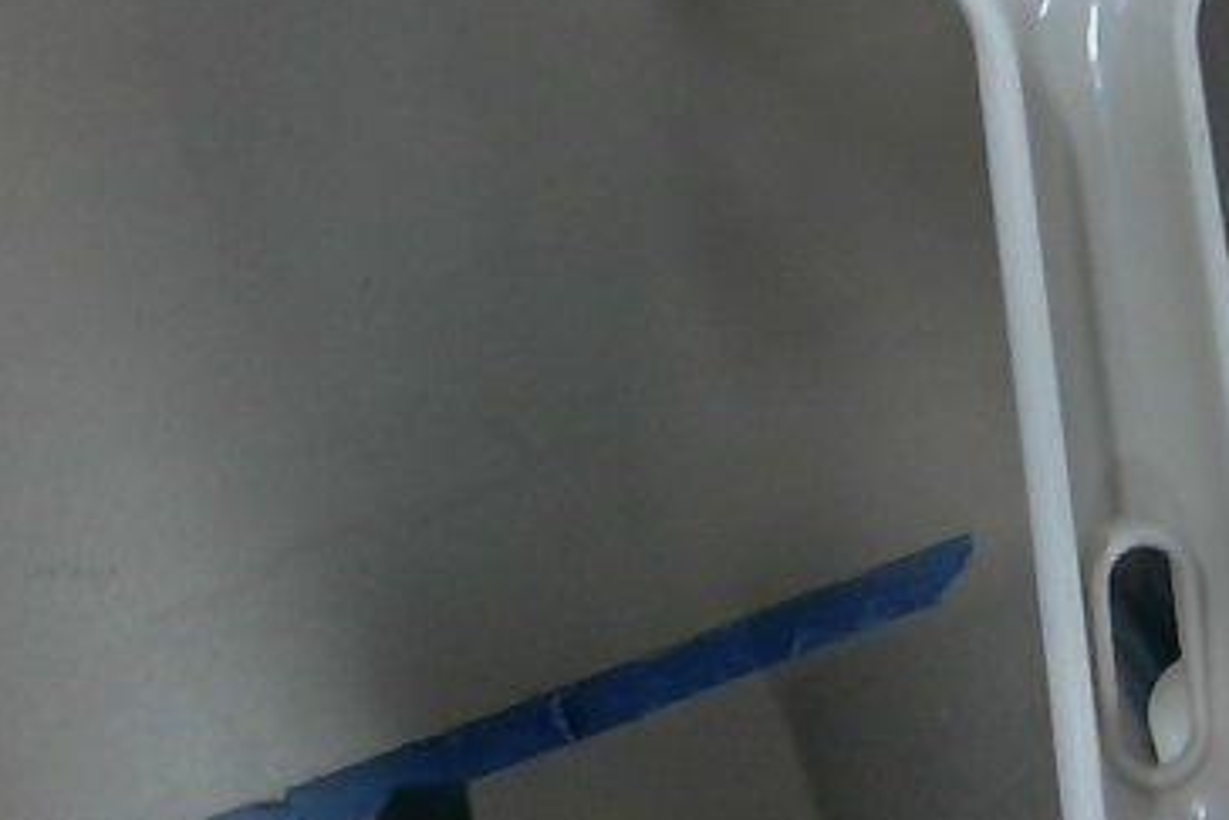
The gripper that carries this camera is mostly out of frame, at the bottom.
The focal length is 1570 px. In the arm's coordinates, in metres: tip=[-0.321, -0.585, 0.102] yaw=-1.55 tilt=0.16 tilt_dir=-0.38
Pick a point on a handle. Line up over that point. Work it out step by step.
Handle: pixel (1132, 399)
Where the gripper would land: (849, 597)
Offset right in the picture: about 0.034 m
Offset up in the picture: about 0.039 m
Picture right, in the arm's axes = (cos(yaw), sin(yaw)) = (cos(-1.55), sin(-1.55)) = (0.021, -1.000)
Picture up, in the arm's axes = (-sin(yaw), cos(yaw)) = (1.000, 0.021)
Move = offset right * picture right + offset up * picture up = 0.034 * (0.021, -1.000) + 0.039 * (1.000, 0.021) = (0.040, -0.033) m
Target = tip + move = (-0.321, -0.585) + (0.040, -0.033) = (-0.281, -0.618) m
Length of the move = sqrt(0.040^2 + (-0.033)^2) = 0.052 m
Lined up before the move (within 0.02 m)? 0.052 >= 0.02, so no
